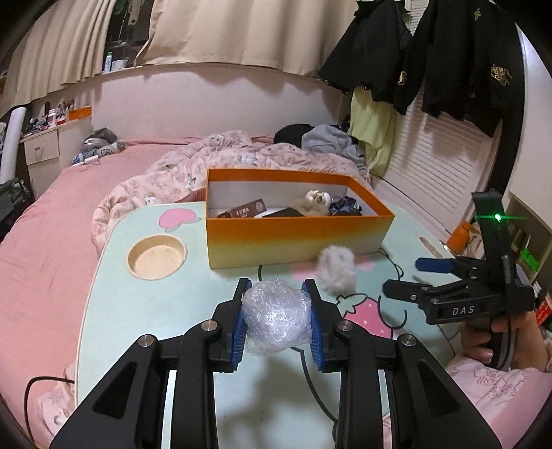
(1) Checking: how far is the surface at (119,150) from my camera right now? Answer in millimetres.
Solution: Roughly 1023 mm from the viewpoint.
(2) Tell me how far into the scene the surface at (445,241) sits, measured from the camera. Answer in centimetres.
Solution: I'd say 70.7 cm.
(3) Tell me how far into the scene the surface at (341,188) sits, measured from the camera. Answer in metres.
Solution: 0.359 m or so.
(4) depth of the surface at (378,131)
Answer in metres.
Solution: It's about 0.955 m away.
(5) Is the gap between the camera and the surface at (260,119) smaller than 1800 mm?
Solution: yes
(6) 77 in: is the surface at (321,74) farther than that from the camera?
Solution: no
